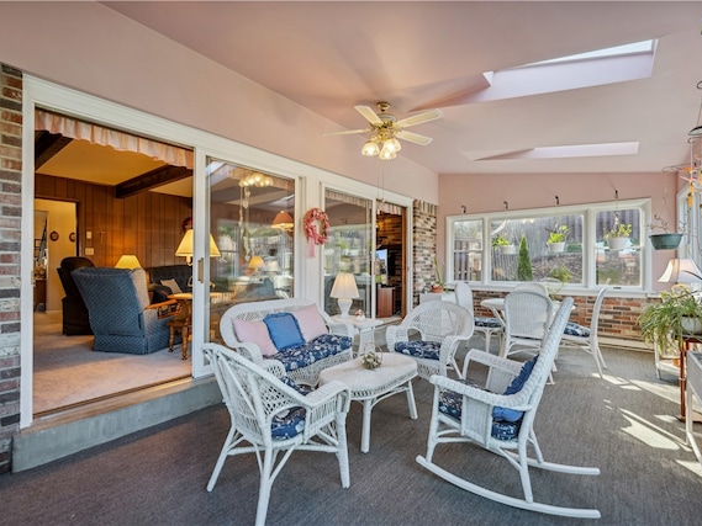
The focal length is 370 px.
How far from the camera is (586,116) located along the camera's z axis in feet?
12.4

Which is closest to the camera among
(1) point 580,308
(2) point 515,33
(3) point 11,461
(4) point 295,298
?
(3) point 11,461

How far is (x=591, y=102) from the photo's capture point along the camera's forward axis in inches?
137

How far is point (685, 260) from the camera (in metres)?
3.85

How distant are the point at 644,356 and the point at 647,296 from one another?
0.98 m

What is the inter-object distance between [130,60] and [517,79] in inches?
129

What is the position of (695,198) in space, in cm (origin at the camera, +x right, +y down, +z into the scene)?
(427, -80, 474)

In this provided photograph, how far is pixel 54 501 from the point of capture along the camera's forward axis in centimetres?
186

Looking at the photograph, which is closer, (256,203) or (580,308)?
(256,203)

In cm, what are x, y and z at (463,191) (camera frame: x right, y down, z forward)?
(215, -138, 715)

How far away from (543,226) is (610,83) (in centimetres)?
377

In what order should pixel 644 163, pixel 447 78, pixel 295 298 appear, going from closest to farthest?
pixel 447 78 → pixel 295 298 → pixel 644 163

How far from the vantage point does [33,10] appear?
7.29 feet

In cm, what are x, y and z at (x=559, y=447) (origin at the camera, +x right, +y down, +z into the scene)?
(144, 128, 259)

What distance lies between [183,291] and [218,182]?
4038mm

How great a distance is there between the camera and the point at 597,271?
6.08 meters

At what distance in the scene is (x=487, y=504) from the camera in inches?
77.4

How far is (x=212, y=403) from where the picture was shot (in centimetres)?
318

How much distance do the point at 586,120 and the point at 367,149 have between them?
2.32m

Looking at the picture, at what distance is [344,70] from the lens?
3192 millimetres

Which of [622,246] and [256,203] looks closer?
[256,203]

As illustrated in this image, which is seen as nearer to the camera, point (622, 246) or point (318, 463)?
point (318, 463)

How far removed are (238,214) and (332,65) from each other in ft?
5.59
